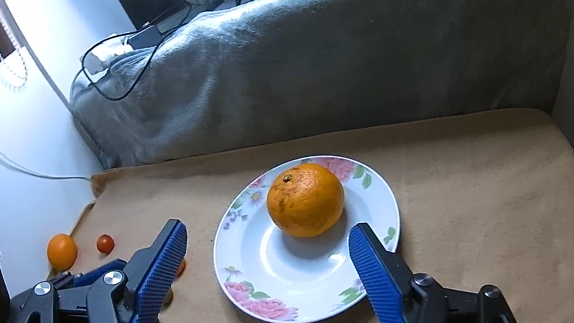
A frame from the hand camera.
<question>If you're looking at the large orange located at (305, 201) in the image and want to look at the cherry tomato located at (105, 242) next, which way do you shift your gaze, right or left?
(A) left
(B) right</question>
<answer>A</answer>
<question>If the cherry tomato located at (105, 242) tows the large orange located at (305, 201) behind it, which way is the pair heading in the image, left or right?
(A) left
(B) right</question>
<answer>A</answer>
